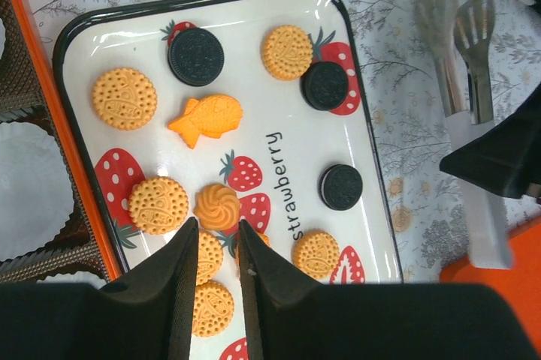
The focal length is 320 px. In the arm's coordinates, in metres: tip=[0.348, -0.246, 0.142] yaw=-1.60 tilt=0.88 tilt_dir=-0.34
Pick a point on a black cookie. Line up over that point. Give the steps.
Black cookie: pixel (194, 52)
Going straight down, the gripper lands at: (170, 199)
Offset right in the image ≈ 0.022 m
Offset up in the image ≈ 0.120 m
Image right, in the arm's axes = (cos(yaw), sin(yaw)) = (cos(-1.60), sin(-1.60)) = (-0.029, -1.000)
Image up, in the arm's axes = (-sin(yaw), cos(yaw)) = (1.000, -0.029)
Move = offset right · image right + offset up · image up = 0.022 · (-0.029, -1.000) + 0.120 · (1.000, -0.029) = (0.119, -0.025) m
New position = tip + move = (0.348, -0.246) + (0.119, -0.025) = (0.467, -0.271) m
Length of the move = √(0.119² + (-0.025)²) = 0.122 m
Lined up to begin with (within 0.02 m)? 0.122 ≥ 0.02, so no
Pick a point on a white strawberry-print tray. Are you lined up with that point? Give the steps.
White strawberry-print tray: pixel (270, 157)
Going straight down, the gripper lands at: (170, 199)
Offset right in the image ≈ 0.095 m
Offset up in the image ≈ 0.035 m
Image right, in the arm's axes = (cos(yaw), sin(yaw)) = (cos(-1.60), sin(-1.60)) = (-0.029, -1.000)
Image up, in the arm's axes = (-sin(yaw), cos(yaw)) = (1.000, -0.029)
Move = offset right · image right + offset up · image up = 0.095 · (-0.029, -1.000) + 0.035 · (1.000, -0.029) = (0.032, -0.096) m
New position = tip + move = (0.348, -0.246) + (0.032, -0.096) = (0.380, -0.342) m
Length of the move = √(0.032² + (-0.096)²) = 0.101 m
Lined up (within 0.02 m)? 0.101 ≥ 0.02, so no
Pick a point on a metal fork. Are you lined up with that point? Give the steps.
Metal fork: pixel (471, 52)
Going straight down, the gripper lands at: (170, 199)
Offset right in the image ≈ 0.244 m
Offset up in the image ≈ 0.124 m
Image right, in the arm's axes = (cos(yaw), sin(yaw)) = (cos(-1.60), sin(-1.60)) = (-0.029, -1.000)
Image up, in the arm's axes = (-sin(yaw), cos(yaw)) = (1.000, -0.029)
Move = offset right · image right + offset up · image up = 0.244 · (-0.029, -1.000) + 0.124 · (1.000, -0.029) = (0.117, -0.248) m
New position = tip + move = (0.348, -0.246) + (0.117, -0.248) = (0.465, -0.494) m
Length of the move = √(0.117² + (-0.248)²) = 0.274 m
Lined up (within 0.02 m)? 0.274 ≥ 0.02, so no
